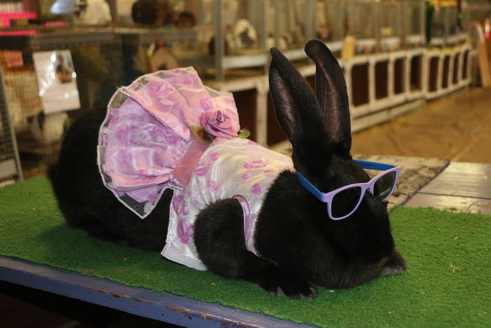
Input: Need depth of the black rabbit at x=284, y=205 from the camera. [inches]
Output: 37.9 inches
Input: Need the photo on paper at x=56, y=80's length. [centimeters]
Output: 16.3 centimeters
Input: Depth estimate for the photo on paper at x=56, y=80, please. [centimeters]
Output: 197.2 centimeters
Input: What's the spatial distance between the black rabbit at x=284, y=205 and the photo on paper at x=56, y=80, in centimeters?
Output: 118.6 centimeters
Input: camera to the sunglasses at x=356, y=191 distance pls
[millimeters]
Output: 920 millimeters
